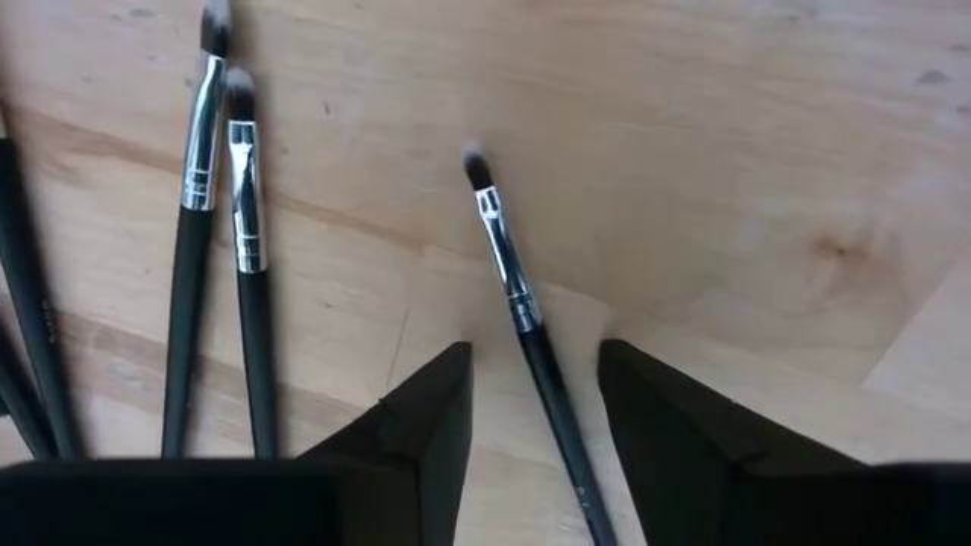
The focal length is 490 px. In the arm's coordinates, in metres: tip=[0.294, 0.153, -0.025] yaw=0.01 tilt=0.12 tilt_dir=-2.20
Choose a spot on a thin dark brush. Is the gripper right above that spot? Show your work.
Thin dark brush: pixel (214, 32)
Where the gripper would land: (534, 359)
Offset right in the image ≈ -0.058 m
Offset up in the image ≈ 0.065 m
Image right, in the arm's axes = (cos(yaw), sin(yaw)) = (cos(0.01), sin(0.01)) = (1.000, 0.010)
Image up, in the arm's axes = (-sin(yaw), cos(yaw)) = (-0.010, 1.000)
Move = offset right × image right + offset up × image up = -0.058 × (1.000, 0.010) + 0.065 × (-0.010, 1.000) = (-0.059, 0.064) m
Goal = tip + move = (0.294, 0.153) + (-0.059, 0.064) = (0.235, 0.217) m
Distance to move = √((-0.059)² + 0.064²) = 0.087 m
Lined up (within 0.02 m)? 0.087 ≥ 0.02, so no
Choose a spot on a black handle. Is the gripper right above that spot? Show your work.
Black handle: pixel (190, 270)
Where the gripper would land: (534, 359)
Offset right in the image ≈ -0.074 m
Offset up in the image ≈ 0.020 m
Image right, in the arm's axes = (cos(yaw), sin(yaw)) = (cos(0.01), sin(0.01)) = (1.000, 0.010)
Image up, in the arm's axes = (-sin(yaw), cos(yaw)) = (-0.010, 1.000)
Move = offset right × image right + offset up × image up = -0.074 × (1.000, 0.010) + 0.020 × (-0.010, 1.000) = (-0.074, 0.019) m
Goal = tip + move = (0.294, 0.153) + (-0.074, 0.019) = (0.220, 0.172) m
Distance to move = √((-0.074)² + 0.019²) = 0.076 m
Lined up (within 0.02 m)? 0.076 ≥ 0.02, so no
